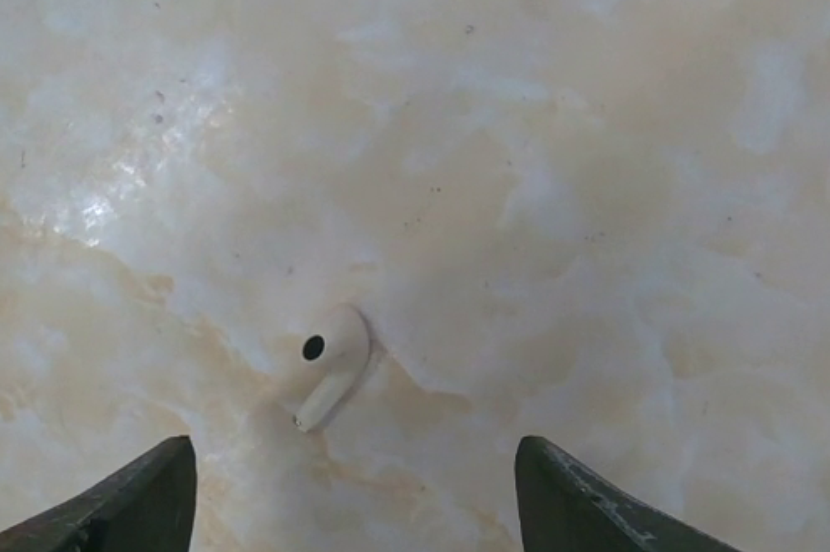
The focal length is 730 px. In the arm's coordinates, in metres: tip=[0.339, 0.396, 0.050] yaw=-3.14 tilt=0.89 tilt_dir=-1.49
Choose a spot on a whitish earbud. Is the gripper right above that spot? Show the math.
Whitish earbud: pixel (337, 345)
Where the gripper would land: (370, 435)
Gap right in the picture ~ -0.008 m
Gap up in the picture ~ 0.022 m
Picture right, in the arm's axes = (cos(yaw), sin(yaw)) = (cos(-3.14), sin(-3.14)) = (-1.000, -0.002)
Picture up, in the arm's axes = (-sin(yaw), cos(yaw)) = (0.002, -1.000)
Move = gap right * picture right + gap up * picture up = -0.008 * (-1.000, -0.002) + 0.022 * (0.002, -1.000) = (0.008, -0.022) m
Goal = tip + move = (0.339, 0.396) + (0.008, -0.022) = (0.347, 0.374) m
Length of the move = sqrt(0.008**2 + (-0.022)**2) = 0.023 m
Lined up (within 0.02 m)? 0.023 >= 0.02, so no
